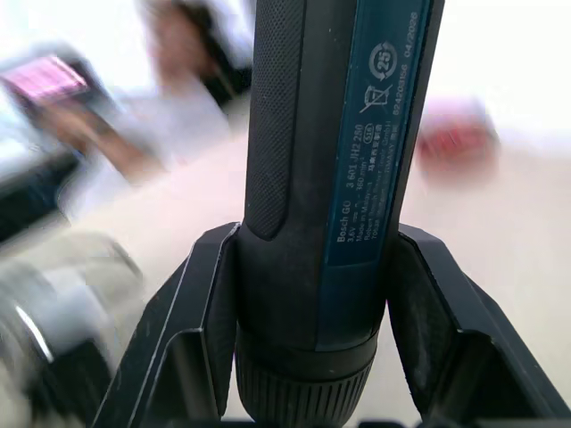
distance camera pixel x=415, y=116
(in cm) Use a full sentence. The picture puts pixel x=415, y=116 at a depth of 6 centimeters.
What's the distance from my viewpoint to the electric screwdriver @ x=330, y=177 in cm? Use a full sentence. The depth of the electric screwdriver @ x=330, y=177 is 6 centimeters.
How far away does pixel x=433, y=369 sit from the point where this was shot in cm? Use a full sentence. From where the picture was taken, pixel x=433, y=369 is about 6 centimeters away.
Give me the direct distance from pixel x=433, y=369 to the electric screwdriver @ x=330, y=177. (in cm) Use a full sentence. The electric screwdriver @ x=330, y=177 lies at a distance from pixel x=433, y=369 of about 4 centimeters.
Is pixel x=307, y=176 more distant from the camera than 13 centimeters? Answer yes or no. no
Camera-to-pixel x=386, y=280 range in cm? Use a full sentence. The range from the camera to pixel x=386, y=280 is 8 centimeters.
what depth is pixel x=430, y=313 at
(in cm) Use a full sentence. The picture puts pixel x=430, y=313 at a depth of 6 centimeters.
Depth to pixel x=401, y=140, please. (in cm) Use a full sentence. Pixel x=401, y=140 has a depth from the camera of 6 centimeters.
